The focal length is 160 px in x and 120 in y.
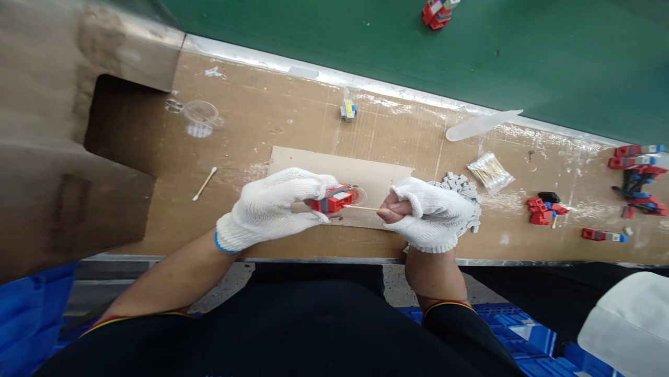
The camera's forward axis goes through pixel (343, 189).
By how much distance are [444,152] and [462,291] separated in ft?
1.057

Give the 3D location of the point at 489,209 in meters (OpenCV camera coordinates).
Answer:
(0.308, 0.057, 0.346)

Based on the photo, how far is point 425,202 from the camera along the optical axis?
141mm

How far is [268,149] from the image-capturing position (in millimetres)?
255

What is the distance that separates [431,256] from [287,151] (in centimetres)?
29.1

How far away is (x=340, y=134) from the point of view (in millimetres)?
276

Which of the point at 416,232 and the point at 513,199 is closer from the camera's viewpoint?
the point at 416,232

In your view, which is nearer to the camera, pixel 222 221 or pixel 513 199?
pixel 222 221

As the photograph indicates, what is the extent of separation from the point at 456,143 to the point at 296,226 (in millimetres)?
350

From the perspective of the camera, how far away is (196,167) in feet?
0.786

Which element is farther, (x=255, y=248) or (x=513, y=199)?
(x=513, y=199)

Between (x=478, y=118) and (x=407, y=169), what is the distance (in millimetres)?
144

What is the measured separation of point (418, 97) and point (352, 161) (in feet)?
0.669

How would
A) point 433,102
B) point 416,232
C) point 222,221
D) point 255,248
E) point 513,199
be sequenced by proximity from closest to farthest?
1. point 416,232
2. point 222,221
3. point 255,248
4. point 433,102
5. point 513,199

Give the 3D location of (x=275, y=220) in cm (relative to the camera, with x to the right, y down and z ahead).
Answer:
(-6.8, 4.1, 16.3)

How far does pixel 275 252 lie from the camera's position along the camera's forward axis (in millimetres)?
270

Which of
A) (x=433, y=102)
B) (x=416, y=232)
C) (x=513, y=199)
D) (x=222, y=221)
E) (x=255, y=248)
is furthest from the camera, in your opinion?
(x=513, y=199)

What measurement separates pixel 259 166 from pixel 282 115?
0.364ft

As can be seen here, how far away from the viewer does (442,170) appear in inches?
12.48

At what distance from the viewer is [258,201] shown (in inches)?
5.41

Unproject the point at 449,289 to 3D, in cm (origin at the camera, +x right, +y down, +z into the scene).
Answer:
(16.6, 20.8, 25.7)

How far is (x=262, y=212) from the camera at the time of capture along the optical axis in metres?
0.144

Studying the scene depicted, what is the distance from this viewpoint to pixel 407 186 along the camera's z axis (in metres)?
0.159
